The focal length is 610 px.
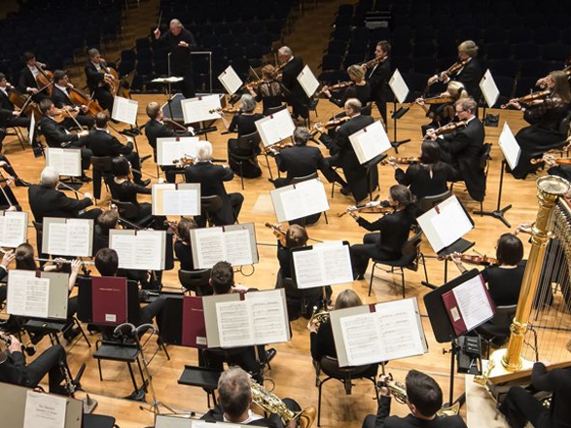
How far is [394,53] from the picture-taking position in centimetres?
1213

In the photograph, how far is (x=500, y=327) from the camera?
17.8 feet

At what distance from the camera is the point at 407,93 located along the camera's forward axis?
9.56 meters

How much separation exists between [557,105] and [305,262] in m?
4.94

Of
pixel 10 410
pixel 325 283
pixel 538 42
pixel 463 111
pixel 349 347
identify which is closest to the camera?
pixel 10 410

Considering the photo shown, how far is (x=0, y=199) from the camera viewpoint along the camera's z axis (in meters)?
7.72

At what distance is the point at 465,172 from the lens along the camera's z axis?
8319 mm

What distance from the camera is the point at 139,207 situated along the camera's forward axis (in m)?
7.71

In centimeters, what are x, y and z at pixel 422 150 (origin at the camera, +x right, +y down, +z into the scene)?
(153, -72, 722)

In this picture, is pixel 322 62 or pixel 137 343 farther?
pixel 322 62

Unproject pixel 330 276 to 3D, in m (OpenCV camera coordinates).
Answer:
(0.38, 0.55, 5.45)

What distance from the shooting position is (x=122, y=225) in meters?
7.48

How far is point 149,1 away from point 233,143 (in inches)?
512

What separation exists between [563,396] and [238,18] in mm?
12939

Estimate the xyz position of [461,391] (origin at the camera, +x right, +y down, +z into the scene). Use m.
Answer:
(1.52, 1.56, 5.53)

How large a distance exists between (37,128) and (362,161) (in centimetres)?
629

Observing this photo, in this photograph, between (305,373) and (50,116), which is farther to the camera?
(50,116)

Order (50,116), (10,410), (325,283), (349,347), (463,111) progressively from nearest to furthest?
(10,410) < (349,347) < (325,283) < (463,111) < (50,116)

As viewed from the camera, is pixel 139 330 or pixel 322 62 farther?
pixel 322 62

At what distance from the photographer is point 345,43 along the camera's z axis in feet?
42.3

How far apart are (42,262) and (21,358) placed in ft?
6.36

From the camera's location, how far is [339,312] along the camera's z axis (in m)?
4.47

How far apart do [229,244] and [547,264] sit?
8.93 feet
